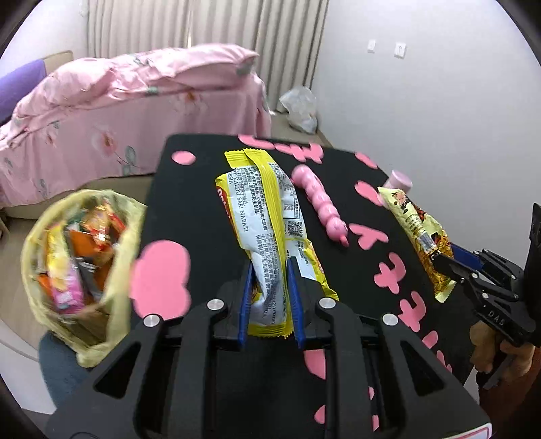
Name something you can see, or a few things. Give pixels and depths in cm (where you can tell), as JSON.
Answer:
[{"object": "pink beaded toy", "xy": [321, 206], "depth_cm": 27.0}, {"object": "yellow bag", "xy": [81, 257]}, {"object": "crumpled clear plastic bag", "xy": [299, 108]}]

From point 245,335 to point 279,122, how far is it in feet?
6.89

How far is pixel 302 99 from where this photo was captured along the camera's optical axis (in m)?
1.68

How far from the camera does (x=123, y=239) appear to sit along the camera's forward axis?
0.19 meters

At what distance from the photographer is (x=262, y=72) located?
183.8cm

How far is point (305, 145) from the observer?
479 millimetres

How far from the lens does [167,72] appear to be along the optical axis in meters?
0.40

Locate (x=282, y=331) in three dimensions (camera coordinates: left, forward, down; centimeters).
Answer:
(-0.8, 10.8, 6.8)

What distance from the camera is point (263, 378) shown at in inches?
5.02

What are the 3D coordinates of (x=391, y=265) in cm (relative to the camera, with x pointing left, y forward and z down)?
(-17.3, 24.8, 7.0)

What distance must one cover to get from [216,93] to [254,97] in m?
0.12

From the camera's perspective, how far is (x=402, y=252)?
0.27 meters

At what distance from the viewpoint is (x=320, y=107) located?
1.77 m

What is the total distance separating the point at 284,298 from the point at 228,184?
0.240 feet

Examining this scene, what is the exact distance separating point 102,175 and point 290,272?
2.526ft

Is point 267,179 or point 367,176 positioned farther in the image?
point 367,176

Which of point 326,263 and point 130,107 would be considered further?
point 130,107
